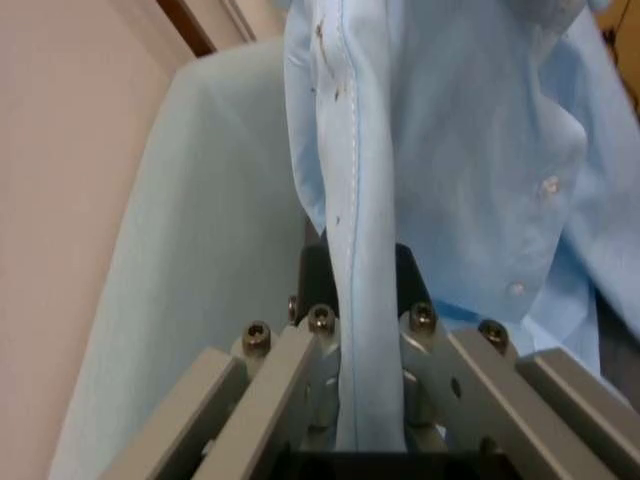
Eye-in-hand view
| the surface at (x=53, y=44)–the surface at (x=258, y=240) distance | 0.417 m |
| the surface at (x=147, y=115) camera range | 0.646 m |
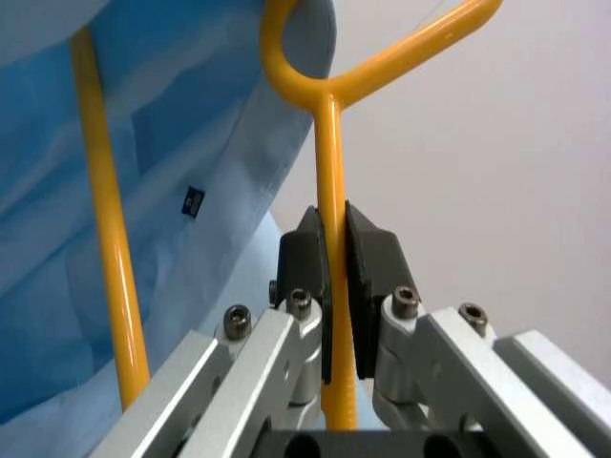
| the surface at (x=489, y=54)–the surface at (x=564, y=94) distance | 0.130 m |
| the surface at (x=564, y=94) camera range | 0.521 m |
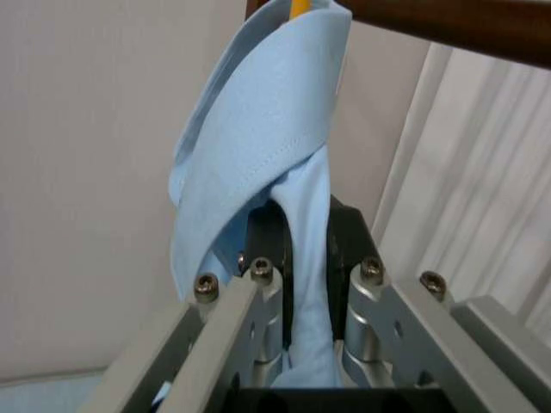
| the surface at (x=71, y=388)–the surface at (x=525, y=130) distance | 0.961 m |
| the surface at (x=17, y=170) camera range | 0.455 m |
